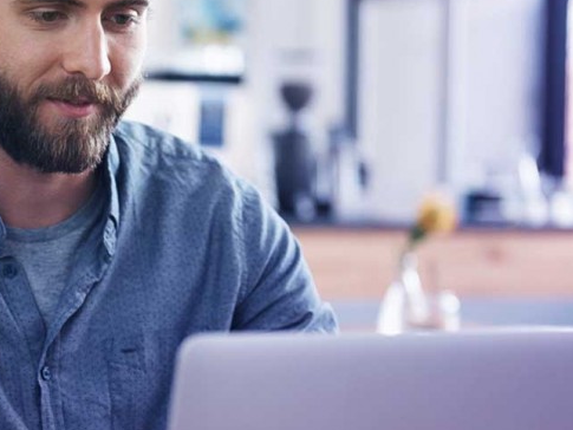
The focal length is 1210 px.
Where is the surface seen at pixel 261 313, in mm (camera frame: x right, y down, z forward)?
(-29, 115, 1404)

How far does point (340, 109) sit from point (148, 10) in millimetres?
5175

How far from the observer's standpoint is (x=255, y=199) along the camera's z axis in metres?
1.47

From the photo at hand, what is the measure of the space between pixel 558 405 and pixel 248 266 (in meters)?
0.69

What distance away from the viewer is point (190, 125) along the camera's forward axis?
14.4 feet

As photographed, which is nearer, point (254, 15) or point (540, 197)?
point (540, 197)

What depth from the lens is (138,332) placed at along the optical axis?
132 centimetres

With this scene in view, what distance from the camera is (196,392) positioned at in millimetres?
655

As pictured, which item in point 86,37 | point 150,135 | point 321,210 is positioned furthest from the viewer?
point 321,210

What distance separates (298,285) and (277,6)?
16.4 feet

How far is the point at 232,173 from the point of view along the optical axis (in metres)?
1.48

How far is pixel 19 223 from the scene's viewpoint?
1329 millimetres

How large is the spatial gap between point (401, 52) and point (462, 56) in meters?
0.32

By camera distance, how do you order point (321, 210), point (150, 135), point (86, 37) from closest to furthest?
1. point (86, 37)
2. point (150, 135)
3. point (321, 210)

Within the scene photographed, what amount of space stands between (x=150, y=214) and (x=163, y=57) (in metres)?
4.67

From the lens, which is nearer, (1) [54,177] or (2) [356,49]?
(1) [54,177]

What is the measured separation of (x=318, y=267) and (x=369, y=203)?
2.16 m

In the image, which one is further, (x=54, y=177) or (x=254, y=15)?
(x=254, y=15)

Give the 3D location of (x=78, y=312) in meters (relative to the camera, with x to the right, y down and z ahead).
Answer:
(-0.22, 0.10, 1.28)

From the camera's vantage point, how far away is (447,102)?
6.34m

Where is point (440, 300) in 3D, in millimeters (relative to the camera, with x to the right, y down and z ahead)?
(325, 182, 2587)

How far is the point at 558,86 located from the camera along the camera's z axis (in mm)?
5607

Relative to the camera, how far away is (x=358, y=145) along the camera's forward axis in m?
6.37
